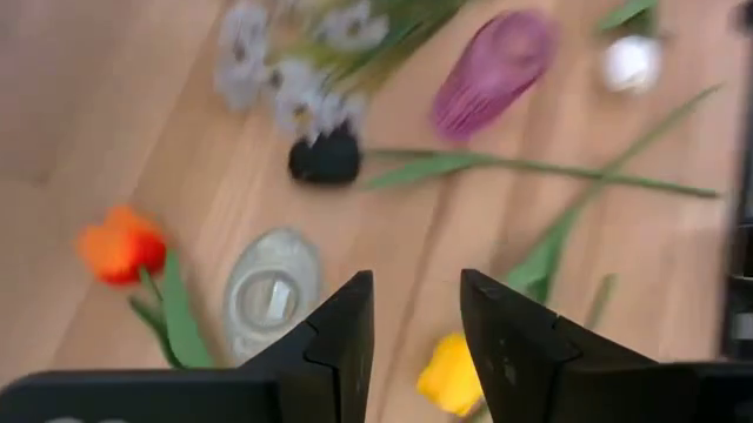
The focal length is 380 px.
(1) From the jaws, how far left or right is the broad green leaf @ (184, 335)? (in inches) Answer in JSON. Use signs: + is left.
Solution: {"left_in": 5}
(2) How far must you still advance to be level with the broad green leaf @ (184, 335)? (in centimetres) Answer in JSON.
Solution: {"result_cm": 8}
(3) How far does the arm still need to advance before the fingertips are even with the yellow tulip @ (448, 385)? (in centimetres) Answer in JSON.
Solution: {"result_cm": 7}
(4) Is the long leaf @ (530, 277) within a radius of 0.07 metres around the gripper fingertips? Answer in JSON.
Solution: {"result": false}
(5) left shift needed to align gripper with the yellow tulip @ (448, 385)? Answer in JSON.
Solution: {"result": false}
